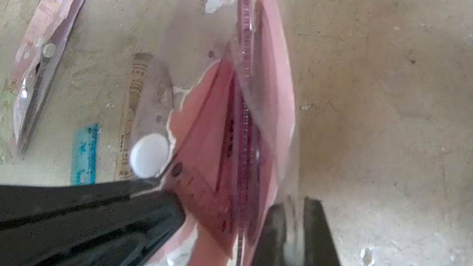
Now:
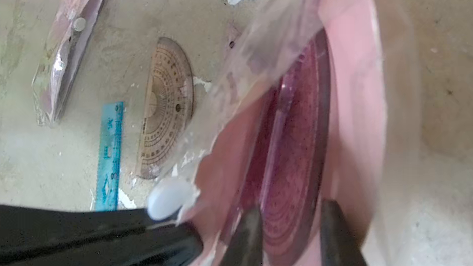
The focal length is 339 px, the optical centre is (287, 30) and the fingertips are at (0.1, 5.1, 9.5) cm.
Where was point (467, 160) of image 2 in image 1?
[433, 117]
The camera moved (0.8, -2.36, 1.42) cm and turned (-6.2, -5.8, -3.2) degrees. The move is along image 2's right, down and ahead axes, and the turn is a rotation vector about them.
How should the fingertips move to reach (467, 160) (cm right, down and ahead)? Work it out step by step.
Match in image 1: (433, 117)
Lens distortion: small
Corrected for the turn = (433, 117) rotated by (6.2, 5.8, 3.2) degrees = (467, 91)
Parallax in y = 91 − 160 = -69 px
Pixels from centre = 91 − 30 = 61 px
Depth = (focal length × move down − pixels from centre × move ahead) ÷ parallax = (339 × (-2.36) − 61 × 1.42) ÷ (-69) = (-800.04 − 86.62) ÷ (-69) = -886.66 ÷ (-69) = 12.9 cm
Right of the camera ≈ 6.9 cm
Down from the camera ≈ 4.6 cm
Offset = (right, down, depth) − fingertips = (6.9, 4.6, 12.9) − (0.1, 5.1, 9.5) = (6.8, -0.5, 3.4) cm
Is that point where the fingertips would close? no
